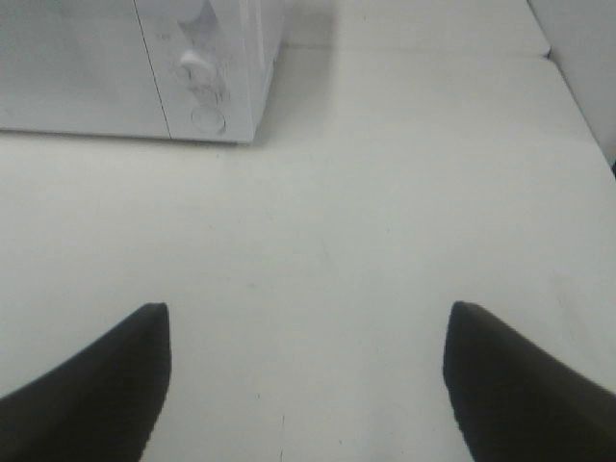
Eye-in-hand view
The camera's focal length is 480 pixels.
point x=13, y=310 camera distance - 410 millimetres
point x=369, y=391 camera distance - 365 millimetres
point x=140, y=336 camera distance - 99 millimetres
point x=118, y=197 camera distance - 501 millimetres
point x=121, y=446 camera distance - 93 millimetres
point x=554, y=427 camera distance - 75 millimetres
